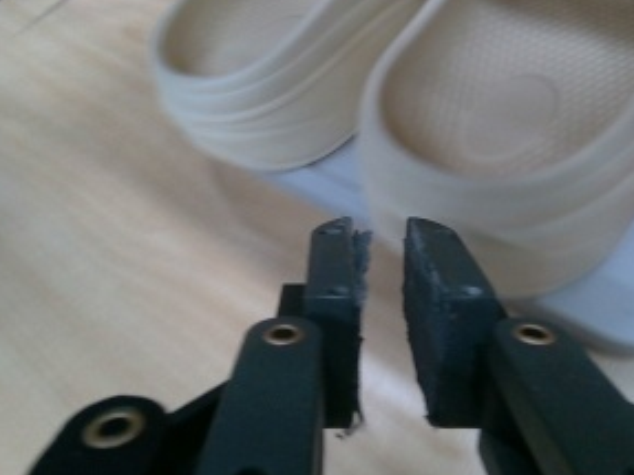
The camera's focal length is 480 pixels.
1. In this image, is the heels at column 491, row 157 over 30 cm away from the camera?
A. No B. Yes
A.
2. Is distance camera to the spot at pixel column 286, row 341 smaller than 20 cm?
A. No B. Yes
B.
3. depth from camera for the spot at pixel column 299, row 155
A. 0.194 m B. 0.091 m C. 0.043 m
A.
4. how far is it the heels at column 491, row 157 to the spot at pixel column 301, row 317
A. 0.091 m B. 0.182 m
A.
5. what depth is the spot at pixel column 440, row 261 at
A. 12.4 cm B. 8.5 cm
B.
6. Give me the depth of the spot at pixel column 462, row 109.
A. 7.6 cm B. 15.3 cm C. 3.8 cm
B.
